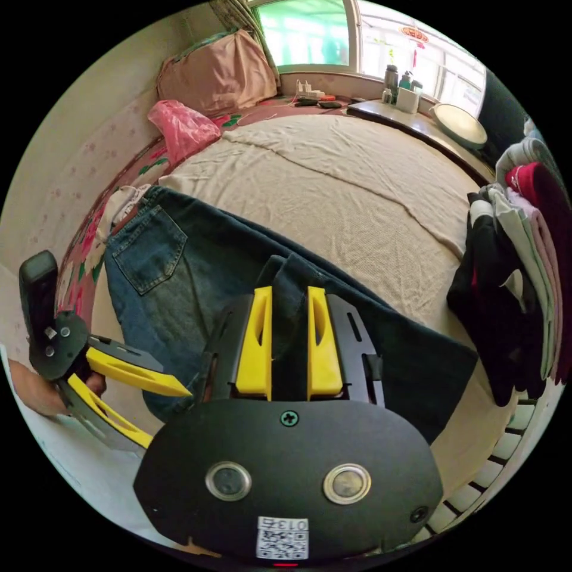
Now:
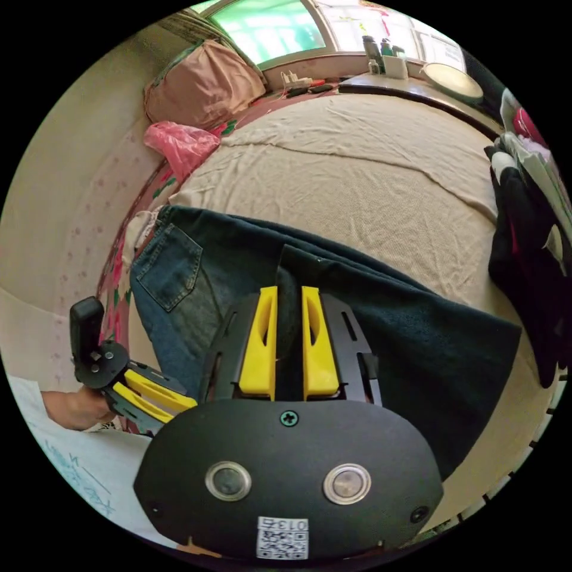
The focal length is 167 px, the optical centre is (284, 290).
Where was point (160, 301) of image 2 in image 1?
[134, 282]
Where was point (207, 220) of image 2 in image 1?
[197, 210]
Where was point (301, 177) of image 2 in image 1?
[295, 189]
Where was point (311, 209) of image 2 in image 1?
[298, 221]
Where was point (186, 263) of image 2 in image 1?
[167, 248]
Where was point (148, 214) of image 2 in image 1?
[133, 190]
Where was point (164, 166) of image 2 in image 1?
[157, 144]
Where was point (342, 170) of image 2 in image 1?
[333, 191]
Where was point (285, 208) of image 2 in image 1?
[275, 214]
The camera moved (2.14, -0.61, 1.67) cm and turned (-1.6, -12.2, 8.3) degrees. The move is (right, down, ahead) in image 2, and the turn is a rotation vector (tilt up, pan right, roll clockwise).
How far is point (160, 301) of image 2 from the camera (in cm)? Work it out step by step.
In image 1: (134, 282)
Lens distortion: too large to triangulate
Estimated depth: about 28.7 cm
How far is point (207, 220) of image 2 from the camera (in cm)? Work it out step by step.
In image 1: (197, 210)
Lens distortion: too large to triangulate
Estimated depth: about 28.8 cm
